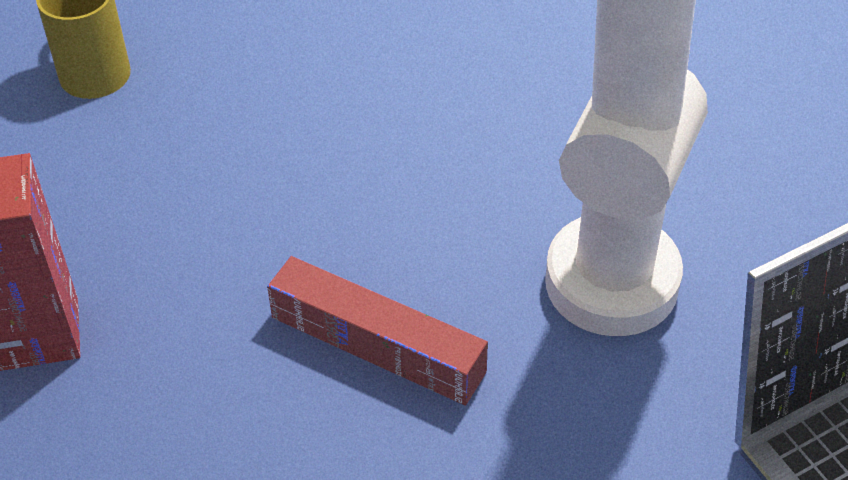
1. what depth is the box at 378,330 at
Reply in plain English.
Along the camera's viewing axis, the box at 378,330 is 115.1 centimetres out.
2. How far should the jaws open to grab the box at 378,330? Reply in plain English.
The width across the box at 378,330 works out to 5.7 centimetres.
3. From the image, estimate how long the box at 378,330 really is. Reply in plain English.
End to end, the box at 378,330 spans about 19.7 centimetres.
